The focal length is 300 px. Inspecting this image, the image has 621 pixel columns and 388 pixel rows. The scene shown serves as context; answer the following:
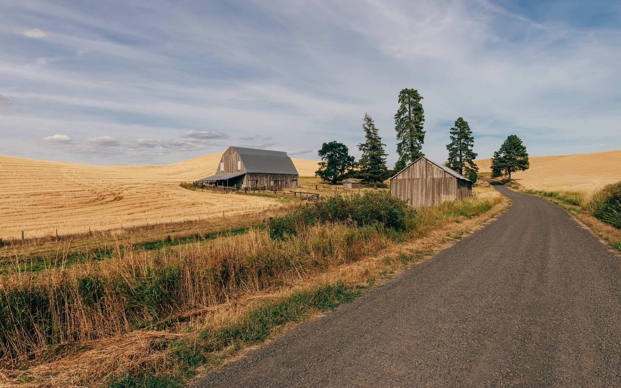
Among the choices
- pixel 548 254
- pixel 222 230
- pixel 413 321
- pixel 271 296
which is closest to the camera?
pixel 413 321

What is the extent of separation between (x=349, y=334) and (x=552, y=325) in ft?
11.6

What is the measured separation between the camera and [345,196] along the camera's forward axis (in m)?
13.8

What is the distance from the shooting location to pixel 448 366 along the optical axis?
4.11 m

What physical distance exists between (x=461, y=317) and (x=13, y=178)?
207ft

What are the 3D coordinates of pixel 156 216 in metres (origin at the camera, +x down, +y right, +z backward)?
(2.03, -13.79, -27.09)

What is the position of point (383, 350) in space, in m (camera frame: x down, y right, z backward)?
(2.34, 1.09, -4.54)

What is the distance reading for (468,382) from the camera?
3799 mm

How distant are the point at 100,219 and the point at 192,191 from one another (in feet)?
74.2

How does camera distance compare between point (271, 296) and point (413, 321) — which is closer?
point (413, 321)

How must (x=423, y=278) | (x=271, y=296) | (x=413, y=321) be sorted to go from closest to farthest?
(x=413, y=321) → (x=271, y=296) → (x=423, y=278)

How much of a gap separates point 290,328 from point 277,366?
3.87ft

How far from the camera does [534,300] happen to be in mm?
6359

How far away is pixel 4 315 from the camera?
4793 millimetres

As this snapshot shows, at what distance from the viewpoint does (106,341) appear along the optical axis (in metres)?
4.98

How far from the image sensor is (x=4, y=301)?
4.88 m

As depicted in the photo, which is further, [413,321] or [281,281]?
[281,281]

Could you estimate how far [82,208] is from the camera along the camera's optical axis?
33.0 meters

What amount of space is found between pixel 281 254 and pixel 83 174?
218ft

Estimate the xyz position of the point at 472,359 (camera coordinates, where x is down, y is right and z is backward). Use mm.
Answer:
(2340, 2278, -4273)

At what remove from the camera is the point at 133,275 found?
6004mm

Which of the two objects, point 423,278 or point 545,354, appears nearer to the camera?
point 545,354

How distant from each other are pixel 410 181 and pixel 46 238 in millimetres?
28944
